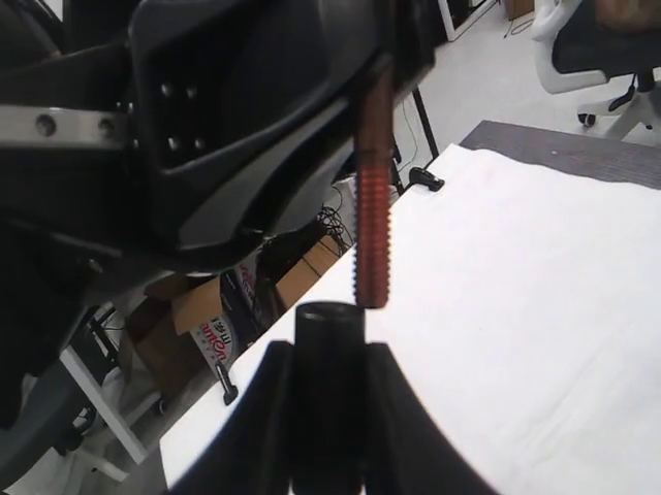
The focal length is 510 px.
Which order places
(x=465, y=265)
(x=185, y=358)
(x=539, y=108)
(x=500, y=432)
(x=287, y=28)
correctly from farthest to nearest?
(x=539, y=108), (x=185, y=358), (x=465, y=265), (x=500, y=432), (x=287, y=28)

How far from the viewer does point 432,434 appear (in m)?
0.09

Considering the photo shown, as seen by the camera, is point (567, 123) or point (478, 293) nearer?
point (478, 293)

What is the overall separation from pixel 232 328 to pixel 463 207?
2.792 feet

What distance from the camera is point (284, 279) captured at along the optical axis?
57.55 inches

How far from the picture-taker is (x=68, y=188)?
0.13 m

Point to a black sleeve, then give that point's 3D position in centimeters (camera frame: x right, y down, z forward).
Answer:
(331,386), at (0.0, 3.2, 10.5)

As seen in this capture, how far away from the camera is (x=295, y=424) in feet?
0.35

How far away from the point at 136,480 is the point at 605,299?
0.51 meters

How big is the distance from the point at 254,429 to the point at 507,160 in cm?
67.5

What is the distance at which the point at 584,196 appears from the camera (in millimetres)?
572

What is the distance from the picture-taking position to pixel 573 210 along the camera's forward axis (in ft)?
1.84

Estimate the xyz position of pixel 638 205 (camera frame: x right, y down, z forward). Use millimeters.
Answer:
(306, -21, 522)

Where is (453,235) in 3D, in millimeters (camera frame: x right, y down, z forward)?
(148, 11, 631)

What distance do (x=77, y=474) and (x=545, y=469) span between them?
4.525 feet

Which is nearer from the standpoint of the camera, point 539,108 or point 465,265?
point 465,265

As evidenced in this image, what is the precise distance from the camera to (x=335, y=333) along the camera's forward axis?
10.6 centimetres

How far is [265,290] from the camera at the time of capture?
1454mm
